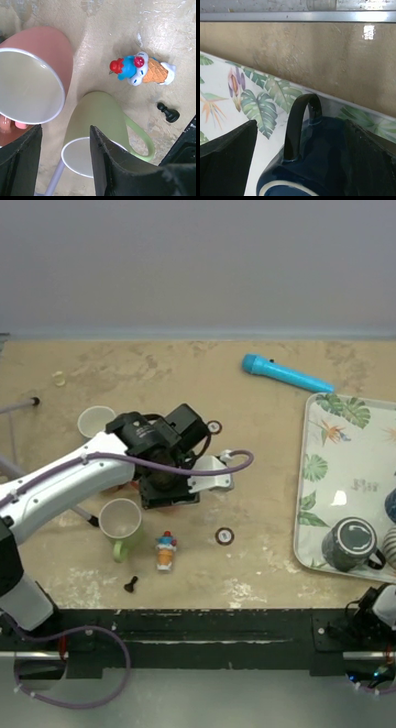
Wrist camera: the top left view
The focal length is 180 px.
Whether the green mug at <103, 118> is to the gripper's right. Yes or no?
Yes.
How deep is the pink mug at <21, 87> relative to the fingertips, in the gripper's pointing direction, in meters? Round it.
0.06 meters.
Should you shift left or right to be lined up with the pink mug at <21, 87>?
Left.
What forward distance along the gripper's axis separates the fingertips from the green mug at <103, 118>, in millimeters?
39 millimeters.
